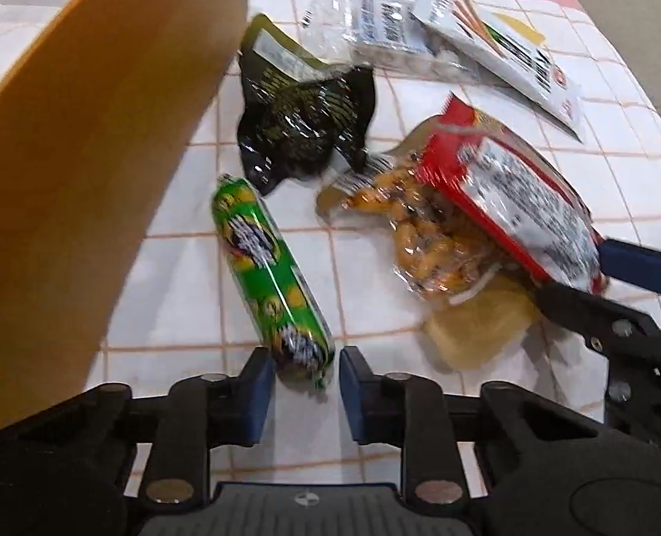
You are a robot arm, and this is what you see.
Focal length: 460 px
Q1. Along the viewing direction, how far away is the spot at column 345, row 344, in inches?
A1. 7.1 in

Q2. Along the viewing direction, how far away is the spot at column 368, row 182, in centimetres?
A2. 19.2 cm

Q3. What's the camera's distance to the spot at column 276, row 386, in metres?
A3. 0.170 m

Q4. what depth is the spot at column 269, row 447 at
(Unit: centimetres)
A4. 16.0 cm

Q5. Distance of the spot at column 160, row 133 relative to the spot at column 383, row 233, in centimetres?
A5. 10.4 cm

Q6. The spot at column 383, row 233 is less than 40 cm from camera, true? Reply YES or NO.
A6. YES

